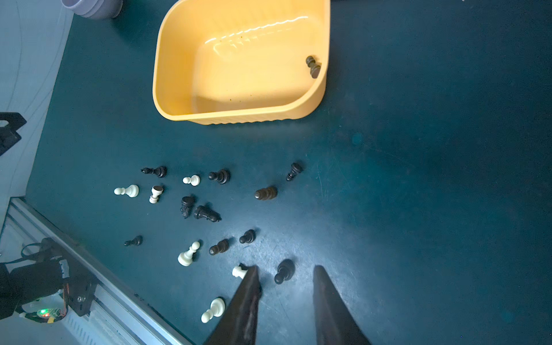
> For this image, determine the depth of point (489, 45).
Approximately 0.209 m.
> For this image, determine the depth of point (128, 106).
Approximately 0.399 m.
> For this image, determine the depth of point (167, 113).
Approximately 0.267 m.
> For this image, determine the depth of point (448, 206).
Approximately 0.206 m.
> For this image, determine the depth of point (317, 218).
Approximately 0.250 m.
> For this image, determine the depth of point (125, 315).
Approximately 0.340 m.
